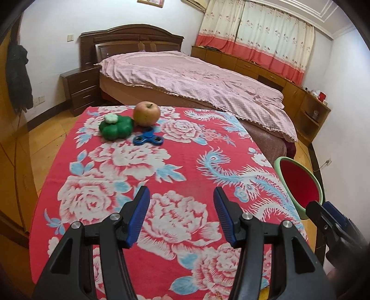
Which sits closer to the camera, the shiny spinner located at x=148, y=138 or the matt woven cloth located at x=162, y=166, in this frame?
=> the matt woven cloth
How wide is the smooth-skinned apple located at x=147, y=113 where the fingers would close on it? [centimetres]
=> approximately 7.1 cm
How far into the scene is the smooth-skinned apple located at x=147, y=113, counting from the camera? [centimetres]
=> approximately 33.2 cm
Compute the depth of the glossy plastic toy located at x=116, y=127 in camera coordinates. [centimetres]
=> approximately 31.4 cm
